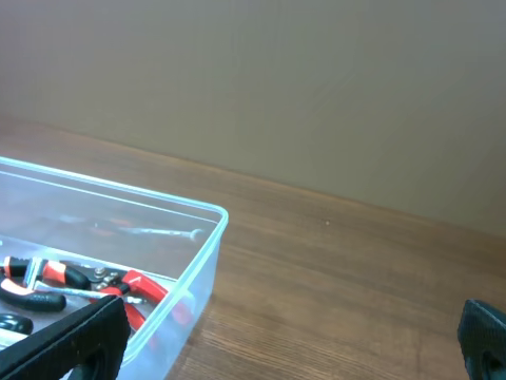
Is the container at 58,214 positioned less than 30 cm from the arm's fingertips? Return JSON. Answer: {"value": false}
